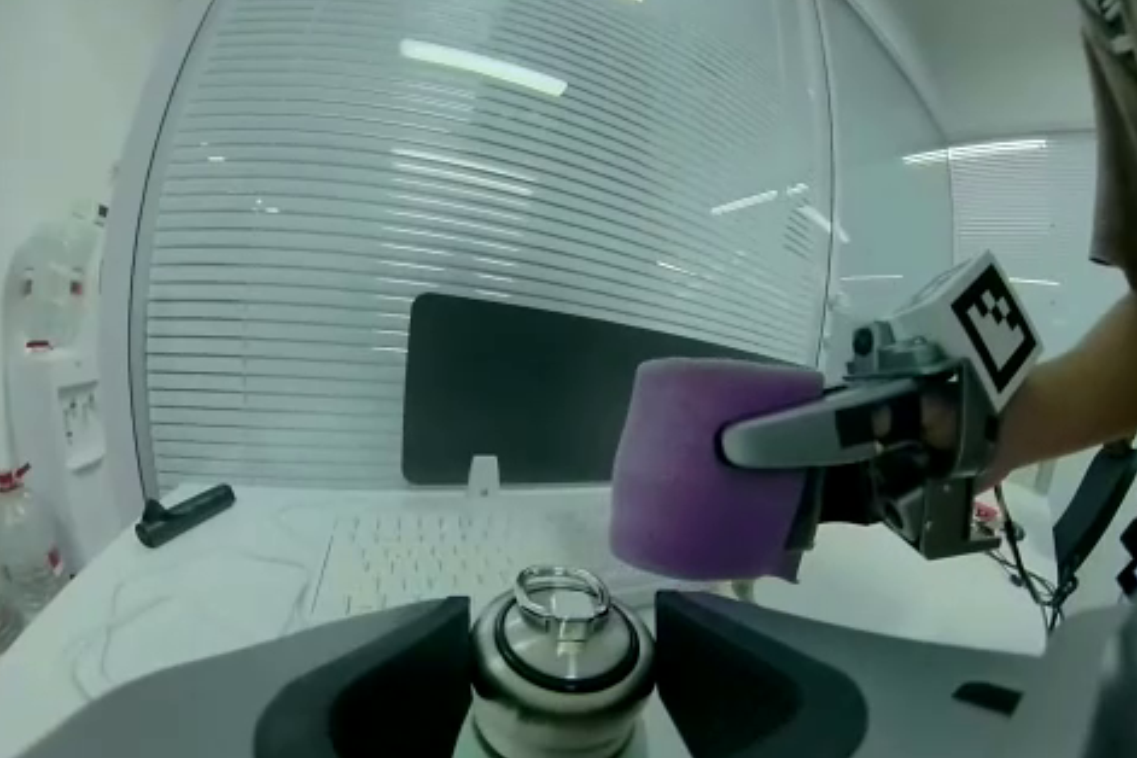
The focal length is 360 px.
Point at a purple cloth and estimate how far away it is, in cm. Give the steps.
Pixel: (691, 517)
Endpoints: (616, 455), (802, 482)
Size in the image = √((802 - 616)² + (482 - 455)²) = 188 px
Physical size ≈ 10.6 cm
Distance from the camera = focal length × physical size / size in the image = 360 × 10.6 / 188 = 20.3 cm
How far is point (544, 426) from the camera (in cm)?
50.0
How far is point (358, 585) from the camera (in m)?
0.254
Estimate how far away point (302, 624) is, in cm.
21.0
